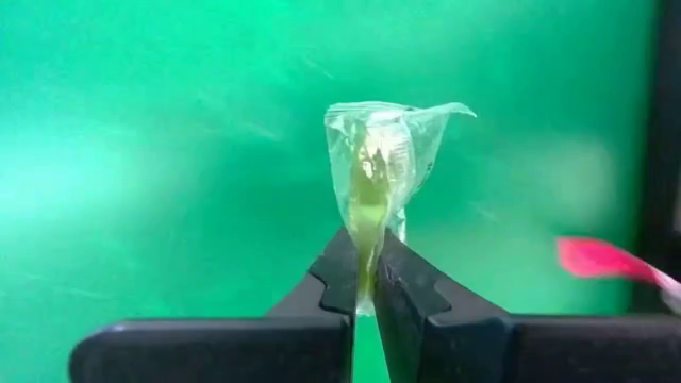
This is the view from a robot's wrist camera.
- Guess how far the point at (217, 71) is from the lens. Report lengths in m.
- That's 0.115 m.
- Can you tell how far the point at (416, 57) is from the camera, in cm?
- I'd say 11.5 cm.
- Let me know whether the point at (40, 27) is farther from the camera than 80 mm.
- Yes.
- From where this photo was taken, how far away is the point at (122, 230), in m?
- 0.129 m or so.
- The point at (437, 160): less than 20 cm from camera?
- Yes.
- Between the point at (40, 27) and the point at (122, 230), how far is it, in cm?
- My estimate is 7.1 cm.
